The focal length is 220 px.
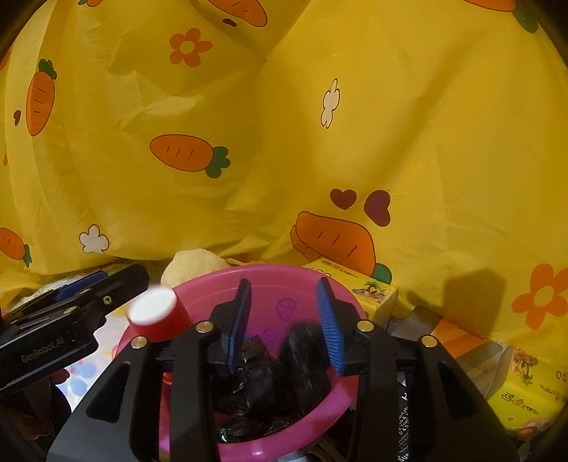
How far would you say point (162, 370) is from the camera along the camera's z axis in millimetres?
64

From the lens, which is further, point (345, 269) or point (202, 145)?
point (202, 145)

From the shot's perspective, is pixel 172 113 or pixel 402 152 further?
pixel 172 113

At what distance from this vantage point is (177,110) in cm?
34.6

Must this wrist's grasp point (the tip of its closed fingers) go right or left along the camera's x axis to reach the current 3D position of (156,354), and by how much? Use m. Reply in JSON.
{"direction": "left", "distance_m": 0.051}

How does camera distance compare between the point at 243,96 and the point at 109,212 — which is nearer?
the point at 109,212

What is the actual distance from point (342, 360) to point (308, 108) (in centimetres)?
33.7

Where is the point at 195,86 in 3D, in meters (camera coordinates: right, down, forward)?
(-0.168, -0.284, 0.333)

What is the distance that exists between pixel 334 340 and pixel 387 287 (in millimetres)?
235

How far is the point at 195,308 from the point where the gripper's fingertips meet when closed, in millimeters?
186

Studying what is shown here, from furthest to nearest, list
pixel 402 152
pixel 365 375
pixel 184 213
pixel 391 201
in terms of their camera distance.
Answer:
pixel 184 213 > pixel 391 201 > pixel 402 152 > pixel 365 375

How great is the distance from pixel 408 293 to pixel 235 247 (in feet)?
1.25

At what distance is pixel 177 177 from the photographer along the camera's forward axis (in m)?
0.41

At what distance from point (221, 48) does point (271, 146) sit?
233mm

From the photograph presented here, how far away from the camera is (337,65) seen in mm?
225

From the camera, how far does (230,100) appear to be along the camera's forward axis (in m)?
0.37

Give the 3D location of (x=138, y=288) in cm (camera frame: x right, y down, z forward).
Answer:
(-8.8, 3.4, 11.0)

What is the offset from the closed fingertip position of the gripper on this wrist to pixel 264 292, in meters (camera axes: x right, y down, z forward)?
(-0.025, 0.043, 0.155)

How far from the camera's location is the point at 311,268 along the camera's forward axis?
346 millimetres

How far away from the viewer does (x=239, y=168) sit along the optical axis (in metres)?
0.44

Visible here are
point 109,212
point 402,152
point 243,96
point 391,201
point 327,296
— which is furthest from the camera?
point 243,96

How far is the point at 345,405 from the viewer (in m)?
0.10

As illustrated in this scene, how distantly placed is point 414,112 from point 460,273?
187 millimetres

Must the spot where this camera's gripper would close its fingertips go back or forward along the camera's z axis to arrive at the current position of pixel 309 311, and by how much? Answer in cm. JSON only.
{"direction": "forward", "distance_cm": 12.3}

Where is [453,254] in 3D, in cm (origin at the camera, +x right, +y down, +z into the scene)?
(19.7, 2.5, 19.5)

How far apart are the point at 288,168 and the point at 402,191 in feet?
0.71

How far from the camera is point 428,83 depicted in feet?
0.48
